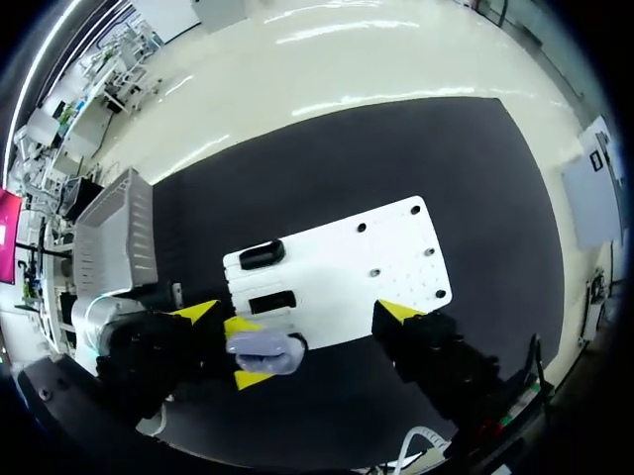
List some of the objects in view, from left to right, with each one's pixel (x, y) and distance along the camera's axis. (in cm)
1. black plastic part: [270, 302]; 24.7 cm
2. black plastic part: [271, 253]; 25.0 cm
3. white perforated board: [336, 271]; 26.1 cm

